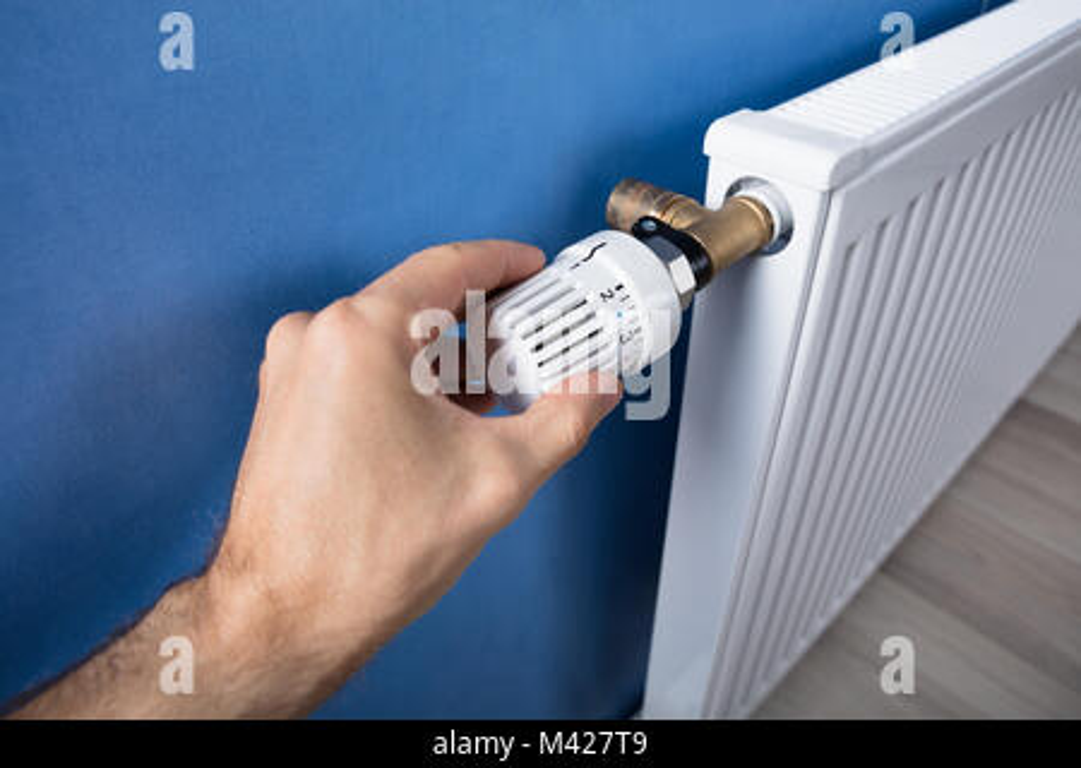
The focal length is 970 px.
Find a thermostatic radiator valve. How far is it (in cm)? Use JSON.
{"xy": [628, 284], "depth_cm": 32.1}
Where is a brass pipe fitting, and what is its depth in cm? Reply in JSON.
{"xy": [697, 219], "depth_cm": 34.8}
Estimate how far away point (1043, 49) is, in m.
0.441
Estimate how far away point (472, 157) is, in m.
0.351
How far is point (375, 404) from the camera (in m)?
0.292
